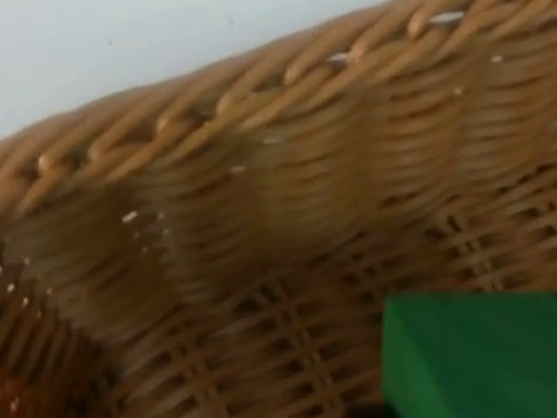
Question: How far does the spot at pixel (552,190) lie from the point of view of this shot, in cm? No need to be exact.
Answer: 19cm

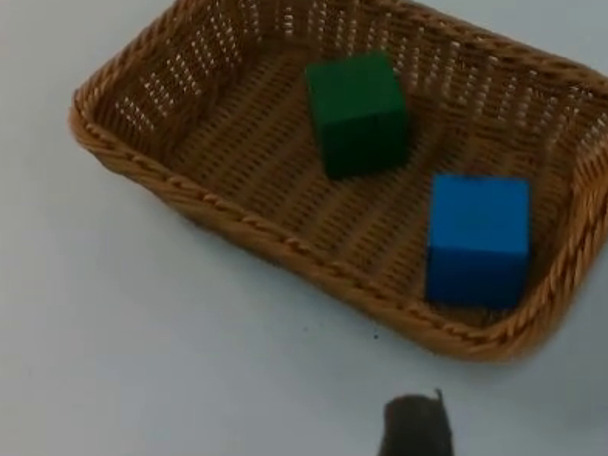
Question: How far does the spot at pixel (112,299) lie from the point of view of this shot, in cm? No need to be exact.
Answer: 54cm

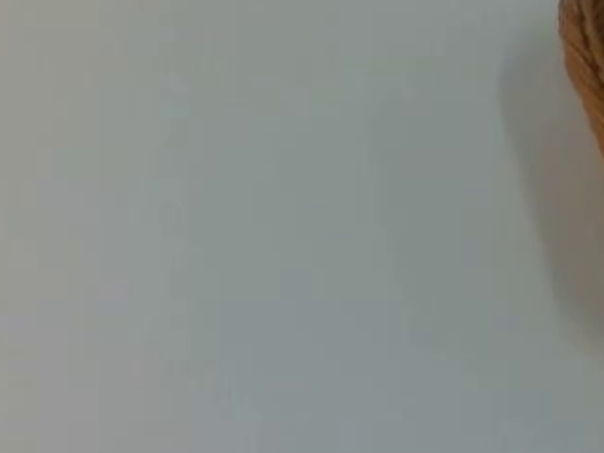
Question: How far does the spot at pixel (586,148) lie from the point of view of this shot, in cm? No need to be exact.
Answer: 54cm

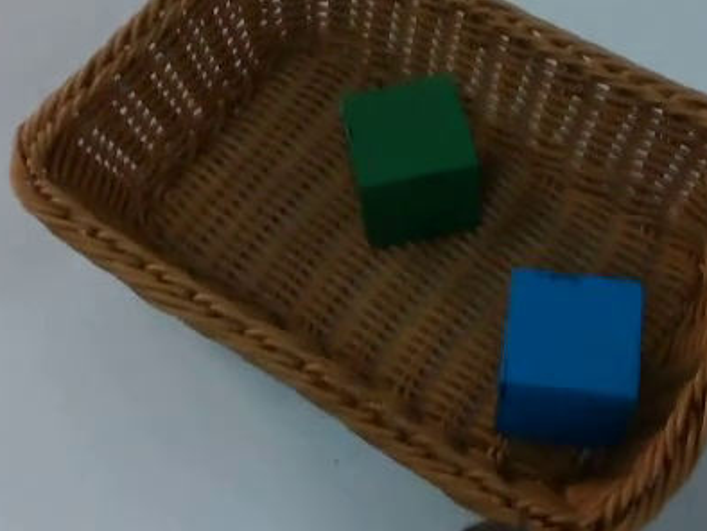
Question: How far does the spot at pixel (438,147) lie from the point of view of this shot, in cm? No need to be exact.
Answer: 44cm

